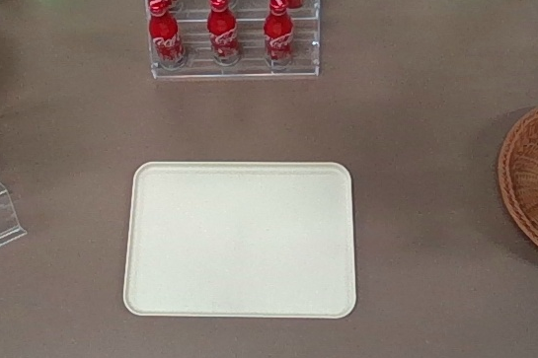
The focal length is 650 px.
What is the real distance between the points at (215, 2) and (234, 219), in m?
0.358
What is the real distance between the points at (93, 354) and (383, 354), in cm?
45.2
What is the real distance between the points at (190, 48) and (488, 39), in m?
0.552
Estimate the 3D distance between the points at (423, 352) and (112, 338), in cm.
48.6
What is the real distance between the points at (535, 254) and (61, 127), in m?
0.836
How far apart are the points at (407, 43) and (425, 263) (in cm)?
41.0
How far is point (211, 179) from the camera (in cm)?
112.0
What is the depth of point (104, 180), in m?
1.133
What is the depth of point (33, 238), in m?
1.100
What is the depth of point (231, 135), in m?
1.154
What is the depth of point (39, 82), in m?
1.211
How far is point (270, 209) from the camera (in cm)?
109.2
